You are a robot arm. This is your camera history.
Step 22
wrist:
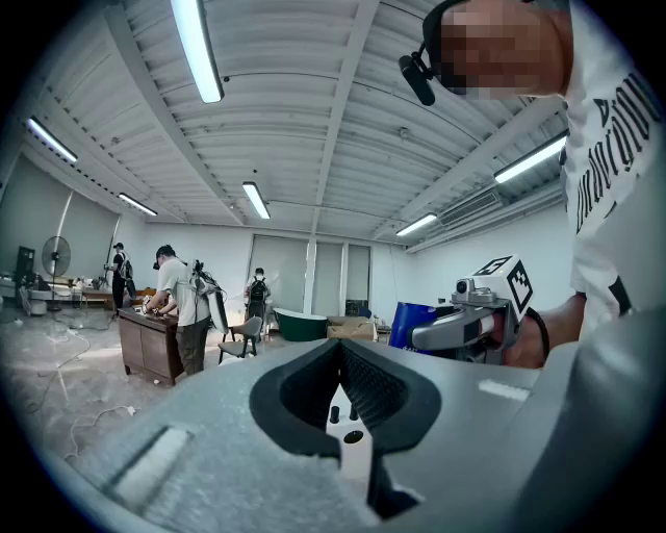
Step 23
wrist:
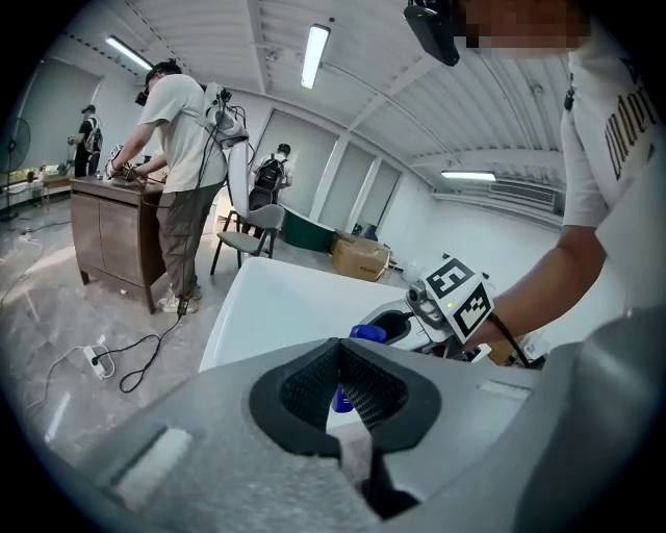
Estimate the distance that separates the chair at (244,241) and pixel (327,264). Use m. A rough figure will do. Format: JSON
{"estimate_m": 1.8}
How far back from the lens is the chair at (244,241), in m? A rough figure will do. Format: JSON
{"estimate_m": 1.2}
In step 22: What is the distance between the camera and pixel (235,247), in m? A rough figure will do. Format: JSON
{"estimate_m": 3.9}
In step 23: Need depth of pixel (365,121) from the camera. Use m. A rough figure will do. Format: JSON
{"estimate_m": 2.5}
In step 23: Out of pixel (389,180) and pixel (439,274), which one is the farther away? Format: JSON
{"estimate": "pixel (389,180)"}
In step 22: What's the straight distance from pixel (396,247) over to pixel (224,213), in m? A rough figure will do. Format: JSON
{"estimate_m": 5.2}
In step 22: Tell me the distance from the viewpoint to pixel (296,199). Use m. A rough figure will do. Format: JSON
{"estimate_m": 3.0}
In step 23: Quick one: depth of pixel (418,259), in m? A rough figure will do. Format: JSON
{"estimate_m": 4.5}
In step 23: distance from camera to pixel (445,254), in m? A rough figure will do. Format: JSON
{"estimate_m": 3.8}
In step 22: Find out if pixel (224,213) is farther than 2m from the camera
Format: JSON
{"estimate": true}
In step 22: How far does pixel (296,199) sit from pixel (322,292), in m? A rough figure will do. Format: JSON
{"estimate_m": 2.6}
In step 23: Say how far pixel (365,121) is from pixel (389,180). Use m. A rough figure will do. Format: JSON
{"estimate_m": 1.7}
